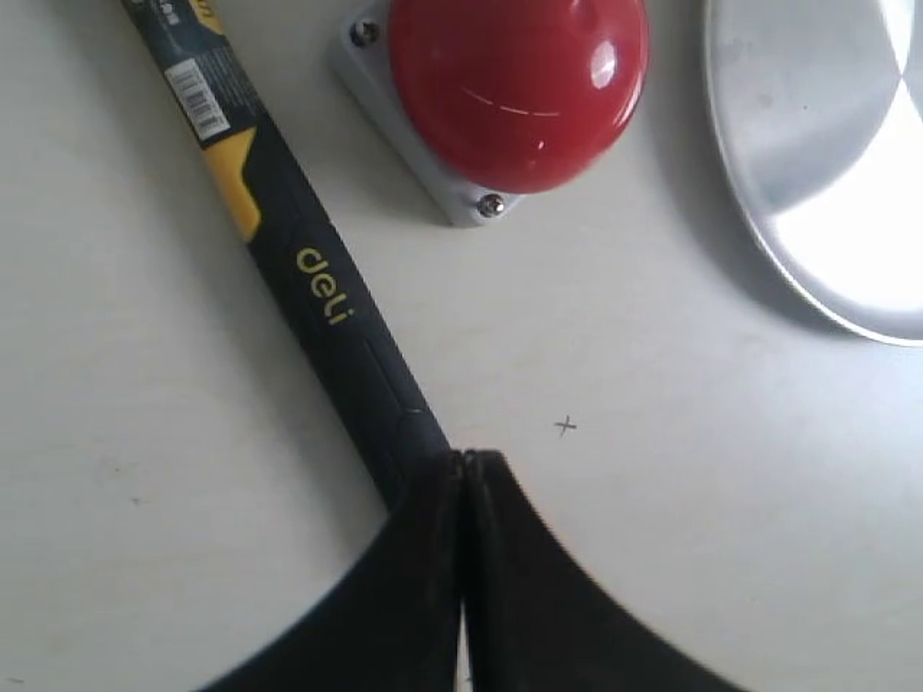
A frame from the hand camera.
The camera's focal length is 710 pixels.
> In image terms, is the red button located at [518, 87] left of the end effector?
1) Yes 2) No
2)
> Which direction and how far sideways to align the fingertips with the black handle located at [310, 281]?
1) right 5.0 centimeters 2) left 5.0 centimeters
2)
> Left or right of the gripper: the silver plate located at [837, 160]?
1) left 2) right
2)
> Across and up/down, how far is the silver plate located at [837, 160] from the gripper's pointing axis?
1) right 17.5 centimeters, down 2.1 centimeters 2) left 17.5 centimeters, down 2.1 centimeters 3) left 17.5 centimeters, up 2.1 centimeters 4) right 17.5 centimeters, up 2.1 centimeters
4)
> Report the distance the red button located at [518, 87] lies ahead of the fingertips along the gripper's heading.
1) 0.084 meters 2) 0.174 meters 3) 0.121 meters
3)
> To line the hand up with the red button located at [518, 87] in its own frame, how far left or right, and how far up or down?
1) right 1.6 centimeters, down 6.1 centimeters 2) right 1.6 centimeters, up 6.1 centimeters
2)
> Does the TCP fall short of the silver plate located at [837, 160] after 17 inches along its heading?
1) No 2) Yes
1)
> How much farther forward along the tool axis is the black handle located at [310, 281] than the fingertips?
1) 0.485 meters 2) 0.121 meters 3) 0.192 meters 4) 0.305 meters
2)
